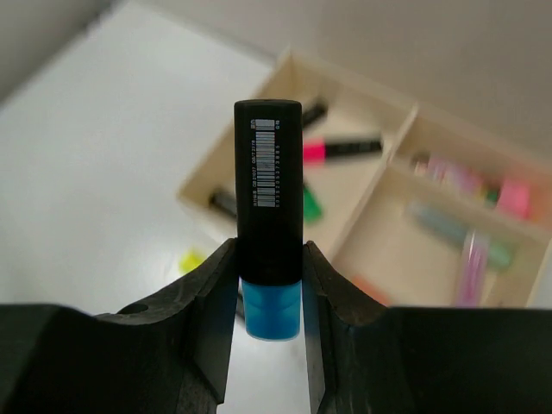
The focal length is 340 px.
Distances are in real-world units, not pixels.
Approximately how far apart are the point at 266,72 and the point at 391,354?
19.93 inches

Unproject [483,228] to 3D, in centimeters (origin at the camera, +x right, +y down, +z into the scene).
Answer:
(20.4, 2.5, 34.3)

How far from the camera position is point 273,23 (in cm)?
43.0

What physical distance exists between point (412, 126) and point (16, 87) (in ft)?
2.002

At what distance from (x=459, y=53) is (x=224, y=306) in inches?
13.51

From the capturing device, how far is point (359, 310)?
73mm

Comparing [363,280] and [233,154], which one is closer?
[363,280]

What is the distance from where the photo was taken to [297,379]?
2.9 cm

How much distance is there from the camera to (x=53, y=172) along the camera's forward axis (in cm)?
44.9

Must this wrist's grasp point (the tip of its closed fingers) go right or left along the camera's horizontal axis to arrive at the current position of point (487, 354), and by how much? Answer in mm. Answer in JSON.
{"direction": "right", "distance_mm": 25}

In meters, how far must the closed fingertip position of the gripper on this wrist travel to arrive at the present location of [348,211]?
0.263

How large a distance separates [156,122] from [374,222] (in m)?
0.322

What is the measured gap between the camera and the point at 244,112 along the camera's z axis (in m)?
0.121

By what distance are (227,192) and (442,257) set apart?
0.259 metres

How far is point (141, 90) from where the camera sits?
1.616 feet

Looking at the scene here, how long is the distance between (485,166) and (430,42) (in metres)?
0.147

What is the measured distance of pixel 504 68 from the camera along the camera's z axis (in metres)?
0.304

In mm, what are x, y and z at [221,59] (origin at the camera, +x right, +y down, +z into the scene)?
(-94, -217, 505)

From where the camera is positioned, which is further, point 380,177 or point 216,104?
point 216,104

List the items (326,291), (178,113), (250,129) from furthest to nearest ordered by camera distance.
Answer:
(178,113)
(250,129)
(326,291)

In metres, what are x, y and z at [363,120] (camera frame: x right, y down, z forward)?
(0.101, -0.106, 0.427)

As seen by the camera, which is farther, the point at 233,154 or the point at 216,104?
the point at 216,104

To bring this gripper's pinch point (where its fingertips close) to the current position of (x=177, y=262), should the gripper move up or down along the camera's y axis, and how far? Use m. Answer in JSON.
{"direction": "down", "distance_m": 0.048}

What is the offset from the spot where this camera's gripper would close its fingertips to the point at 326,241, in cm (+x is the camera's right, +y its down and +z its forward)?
(5.5, 2.4, 23.7)

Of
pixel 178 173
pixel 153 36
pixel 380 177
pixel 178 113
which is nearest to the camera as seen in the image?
pixel 380 177

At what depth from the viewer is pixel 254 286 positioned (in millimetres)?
93

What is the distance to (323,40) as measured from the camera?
405 mm
